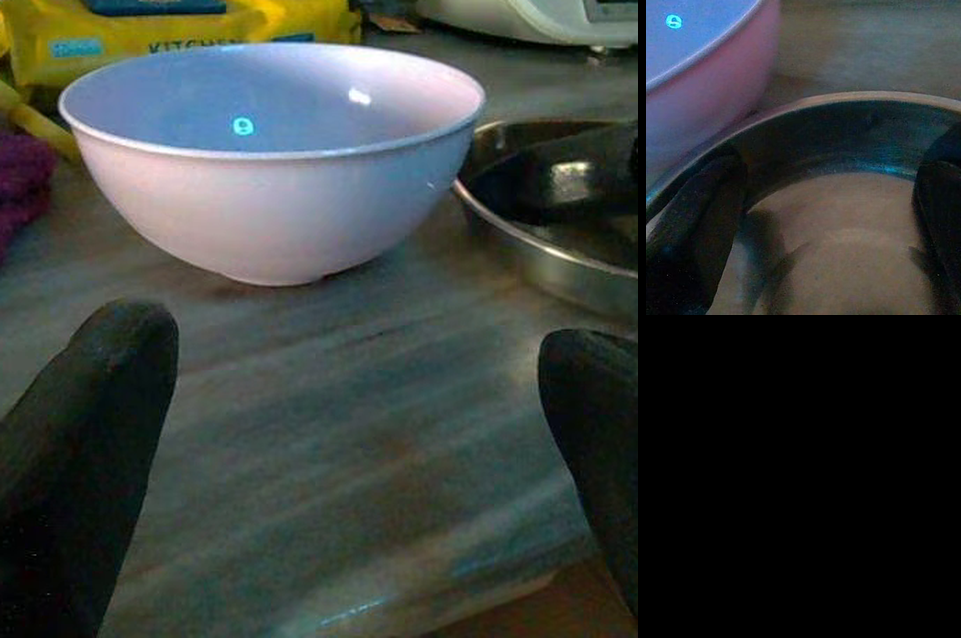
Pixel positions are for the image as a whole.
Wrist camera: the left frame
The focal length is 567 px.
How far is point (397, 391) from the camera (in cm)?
15.5
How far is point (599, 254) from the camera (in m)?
0.21
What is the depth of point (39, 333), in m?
0.18
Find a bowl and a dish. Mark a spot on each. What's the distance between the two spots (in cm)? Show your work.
Bowl: pixel (268, 158), depth ≈ 13.1 cm
Dish: pixel (595, 267), depth ≈ 17.1 cm
Difference across the image ≈ 9.8 cm
Depth difference = 17.1 − 13.1 = 4.0 cm
Total distance = √(difference across the image² + depth difference²) = √(9.8² + 4.0²) = 10.6 cm
